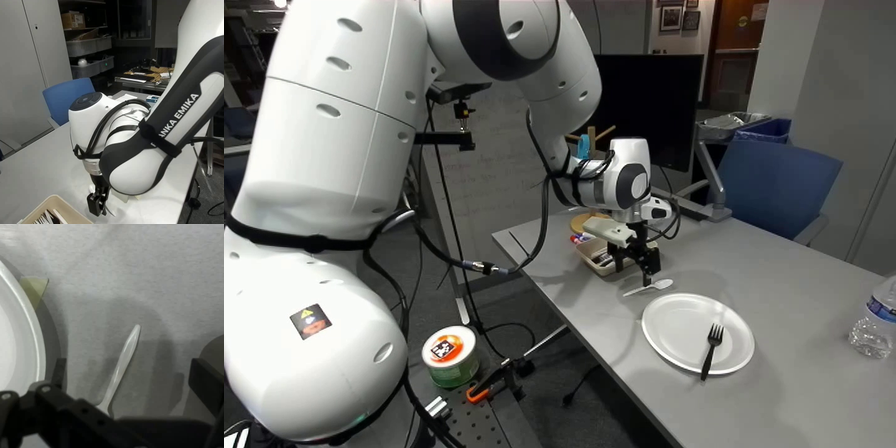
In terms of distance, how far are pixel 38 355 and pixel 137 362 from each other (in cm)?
9.2

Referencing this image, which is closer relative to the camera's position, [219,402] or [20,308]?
[219,402]

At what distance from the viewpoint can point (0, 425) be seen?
3.33 inches

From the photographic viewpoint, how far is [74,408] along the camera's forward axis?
9.2 centimetres

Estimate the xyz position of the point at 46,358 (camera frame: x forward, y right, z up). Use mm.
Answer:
(220, -64, -22)

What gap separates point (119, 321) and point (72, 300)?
0.152 feet

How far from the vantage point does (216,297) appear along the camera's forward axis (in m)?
0.204

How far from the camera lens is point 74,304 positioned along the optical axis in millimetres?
204

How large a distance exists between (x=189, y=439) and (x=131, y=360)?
0.133 metres

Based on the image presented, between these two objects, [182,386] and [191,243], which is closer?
[191,243]

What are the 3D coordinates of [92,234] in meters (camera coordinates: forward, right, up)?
(0.188, -0.016, 0.083)

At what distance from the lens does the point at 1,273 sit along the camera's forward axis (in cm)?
16.4

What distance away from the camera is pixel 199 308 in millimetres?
206

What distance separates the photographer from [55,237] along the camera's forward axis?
188mm

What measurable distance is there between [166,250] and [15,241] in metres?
0.127

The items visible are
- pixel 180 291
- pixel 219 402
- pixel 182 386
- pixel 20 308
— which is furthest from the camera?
pixel 182 386

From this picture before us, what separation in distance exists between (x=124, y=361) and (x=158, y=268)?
8.8 cm

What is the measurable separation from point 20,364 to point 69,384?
0.175 ft

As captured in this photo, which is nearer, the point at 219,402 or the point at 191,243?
the point at 219,402

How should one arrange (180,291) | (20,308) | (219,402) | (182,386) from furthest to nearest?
(182,386), (180,291), (20,308), (219,402)

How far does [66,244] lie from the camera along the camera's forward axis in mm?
189

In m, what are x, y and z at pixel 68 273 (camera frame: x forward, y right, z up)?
(0.196, -0.038, 0.055)

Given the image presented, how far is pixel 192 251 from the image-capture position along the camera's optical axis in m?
0.193
